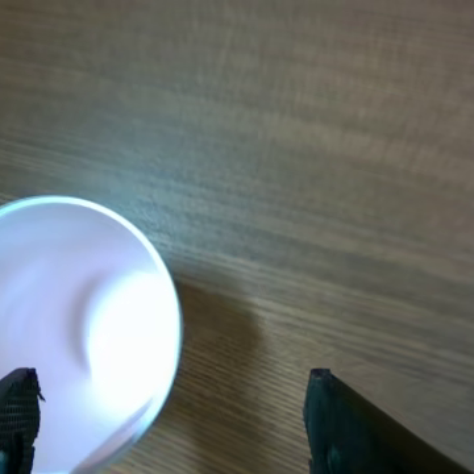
the pink cup forward offset from the fingertips along the tool axis	3.2 inches.
lateral correction for the pink cup	Left.
